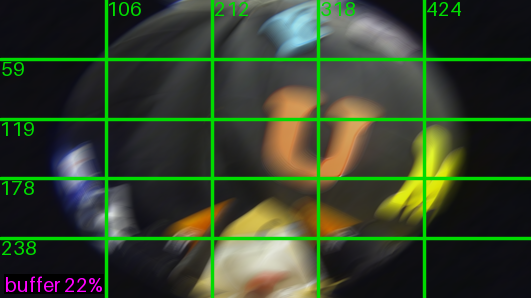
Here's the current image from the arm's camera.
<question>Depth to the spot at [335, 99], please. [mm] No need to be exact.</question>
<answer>~299 mm</answer>
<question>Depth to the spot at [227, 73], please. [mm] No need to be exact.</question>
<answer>~479 mm</answer>
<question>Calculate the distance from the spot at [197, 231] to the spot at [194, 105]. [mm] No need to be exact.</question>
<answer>~553 mm</answer>
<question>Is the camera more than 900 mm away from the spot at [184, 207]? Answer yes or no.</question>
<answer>no</answer>
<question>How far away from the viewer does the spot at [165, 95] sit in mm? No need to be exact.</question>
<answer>~390 mm</answer>
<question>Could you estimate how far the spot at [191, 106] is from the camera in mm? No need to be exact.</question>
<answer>~470 mm</answer>
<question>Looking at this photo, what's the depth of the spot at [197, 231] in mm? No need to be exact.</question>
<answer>~76 mm</answer>
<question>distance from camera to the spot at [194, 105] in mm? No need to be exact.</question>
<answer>~481 mm</answer>
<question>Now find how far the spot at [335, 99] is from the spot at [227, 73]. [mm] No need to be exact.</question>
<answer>~456 mm</answer>
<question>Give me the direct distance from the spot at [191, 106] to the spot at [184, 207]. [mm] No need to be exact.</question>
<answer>~623 mm</answer>
